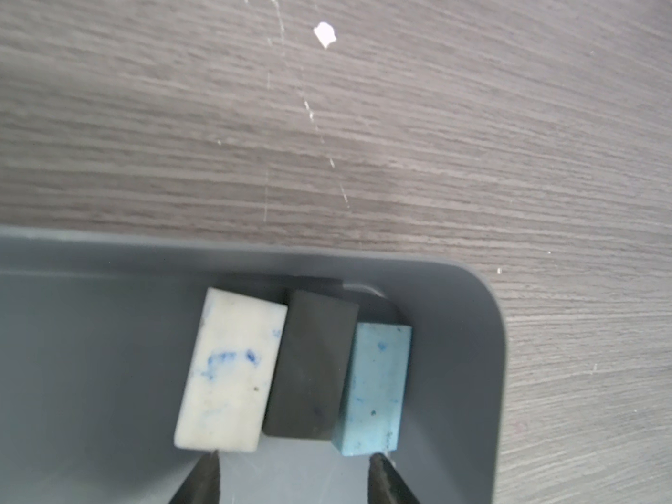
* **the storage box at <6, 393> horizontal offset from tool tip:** 81 millimeters left.
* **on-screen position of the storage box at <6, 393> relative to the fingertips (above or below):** Above.
